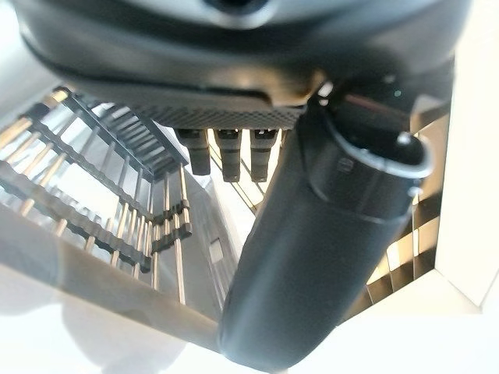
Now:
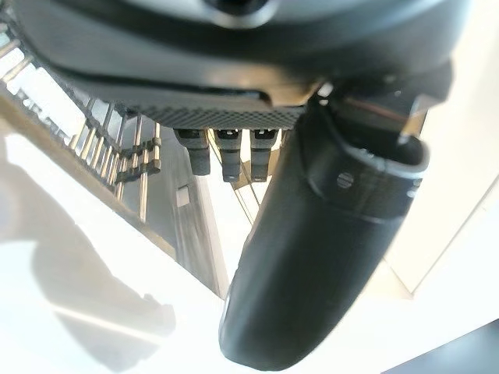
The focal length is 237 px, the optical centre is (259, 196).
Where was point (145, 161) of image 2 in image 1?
[176, 226]
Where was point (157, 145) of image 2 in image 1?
[185, 207]
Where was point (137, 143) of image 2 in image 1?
[167, 208]
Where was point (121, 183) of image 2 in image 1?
[156, 253]
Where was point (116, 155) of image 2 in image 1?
[149, 223]
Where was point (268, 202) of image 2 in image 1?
on the gripper
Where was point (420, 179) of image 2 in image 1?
on the gripper
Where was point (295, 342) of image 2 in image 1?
on the gripper
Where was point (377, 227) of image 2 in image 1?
on the gripper
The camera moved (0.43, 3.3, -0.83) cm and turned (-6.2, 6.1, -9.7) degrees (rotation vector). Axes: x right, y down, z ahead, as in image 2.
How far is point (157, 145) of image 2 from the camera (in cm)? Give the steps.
Same point in image 1: (185, 207)
Lens distortion: small
Without the rotation = (185, 207) rotated by (6.2, -6.1, 9.7) degrees = (157, 166)
Shift in y = 166 - 145 = 21 px
Pixels from centre = 166 - 196 = -30 px
Depth = (focal length · move down - pixels from centre · move ahead) / shift = (237 · 3.3 - (-30) · (-0.83)) / 21 = (782.1 - 24.9) / 21 = 757.2 / 21 = 36.1 cm
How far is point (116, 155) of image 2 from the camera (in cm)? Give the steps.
Same point in image 1: (149, 223)
Lens distortion: small
Without the rotation = (149, 223) rotated by (6.2, -6.1, 9.7) degrees = (116, 176)
Shift in y = 176 - 155 = 21 px
Pixels from centre = 176 - 196 = -20 px
Depth = (focal length · move down - pixels from centre · move ahead) / shift = (237 · 3.3 - (-20) · (-0.83)) / 21 = (782.1 - 16.6) / 21 = 765.5 / 21 = 36.5 cm
